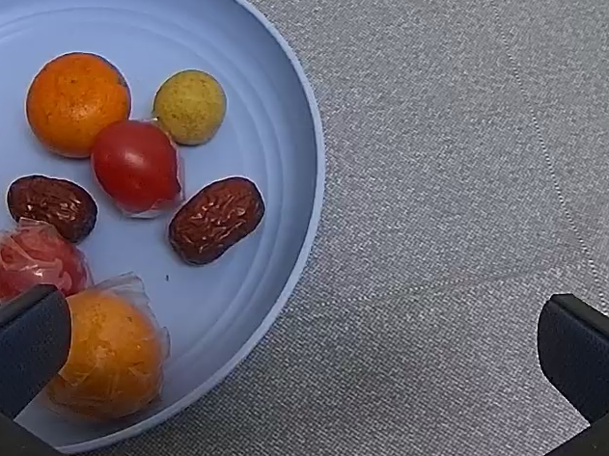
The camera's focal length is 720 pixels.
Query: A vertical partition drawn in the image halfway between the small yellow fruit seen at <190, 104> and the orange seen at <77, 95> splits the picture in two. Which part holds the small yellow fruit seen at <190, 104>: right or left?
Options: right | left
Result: right
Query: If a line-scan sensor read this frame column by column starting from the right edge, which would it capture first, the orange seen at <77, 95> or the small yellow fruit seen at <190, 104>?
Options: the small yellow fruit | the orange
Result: the small yellow fruit
